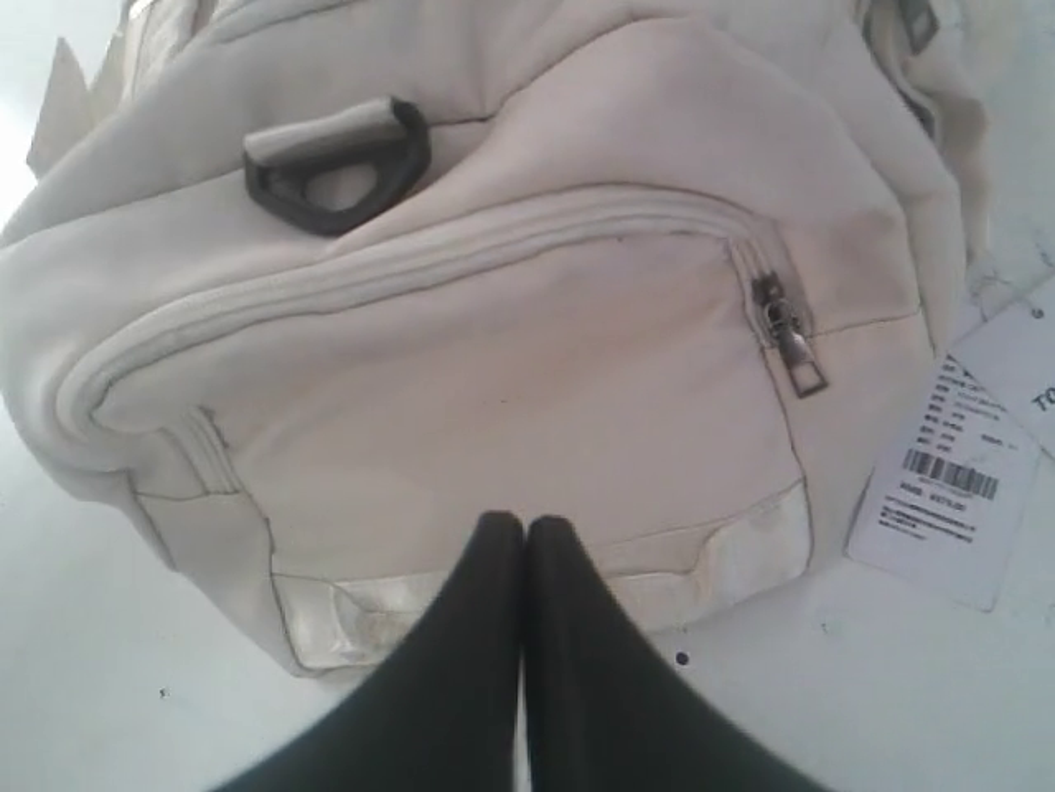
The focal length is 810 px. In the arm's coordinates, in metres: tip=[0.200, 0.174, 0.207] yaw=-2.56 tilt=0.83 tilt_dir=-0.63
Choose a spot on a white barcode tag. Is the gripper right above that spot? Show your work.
White barcode tag: at (940, 518)
Going straight down, the gripper lands at: (716, 659)
Gap right in the picture ≈ 0.081 m
Gap up in the picture ≈ 0.046 m
Picture right, in the arm's axes = (cos(yaw), sin(yaw)) = (cos(-2.56), sin(-2.56)) = (-0.836, -0.549)
Picture up, in the arm's axes = (-sin(yaw), cos(yaw)) = (0.549, -0.836)
Move = gap right × picture right + gap up × picture up = 0.081 × (-0.836, -0.549) + 0.046 × (0.549, -0.836) = (-0.042, -0.083) m
Target = tip + move = (0.200, 0.174) + (-0.042, -0.083) = (0.158, 0.091) m
Length of the move = √((-0.042)² + (-0.083)²) = 0.093 m
Lined up (within 0.02 m)? 0.093 ≥ 0.02, so no
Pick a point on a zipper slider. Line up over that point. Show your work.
Zipper slider: at (808, 375)
Going straight down, the gripper lands at: (716, 659)
Gap right in the picture ≈ 0.044 m
Gap up in the picture ≈ 0.073 m
Picture right, in the arm's axes = (cos(yaw), sin(yaw)) = (cos(-2.56), sin(-2.56)) = (-0.836, -0.549)
Picture up, in the arm's axes = (-sin(yaw), cos(yaw)) = (0.549, -0.836)
Move = gap right × picture right + gap up × picture up = 0.044 × (-0.836, -0.549) + 0.073 × (0.549, -0.836) = (0.003, -0.085) m
Target = tip + move = (0.200, 0.174) + (0.003, -0.085) = (0.203, 0.089) m
Length of the move = √(0.003² + (-0.085)²) = 0.085 m
Already lined up (within 0.02 m)? 0.085 ≥ 0.02, so no
